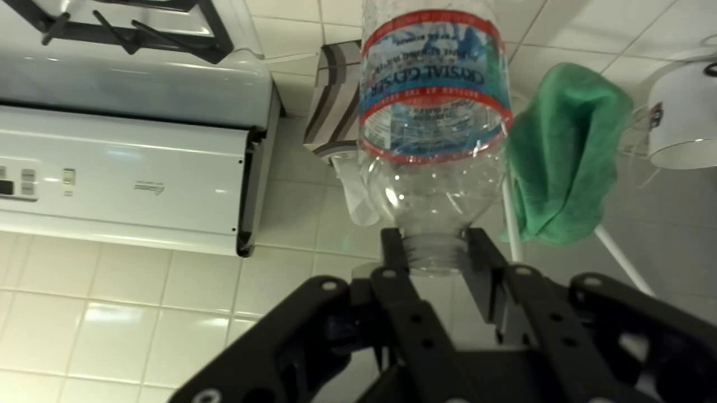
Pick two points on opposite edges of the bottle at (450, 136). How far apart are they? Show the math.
Real size ≈ 5.7 cm
Opposite edges: (359, 135), (505, 137)
Size in the image = √((505 − 359)² + (137 − 135)²) = 146 px
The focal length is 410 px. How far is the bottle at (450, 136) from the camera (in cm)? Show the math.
Depth = focal length × real size ÷ size in the image = 410 × 5.7 ÷ 146 = 16.0 cm
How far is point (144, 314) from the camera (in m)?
0.629
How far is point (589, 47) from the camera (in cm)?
44.0
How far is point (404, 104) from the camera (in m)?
0.154
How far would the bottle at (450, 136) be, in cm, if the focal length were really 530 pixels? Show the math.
Depth = focal length × real size ÷ size in the image = 530 × 5.7 ÷ 146 = 20.7 cm
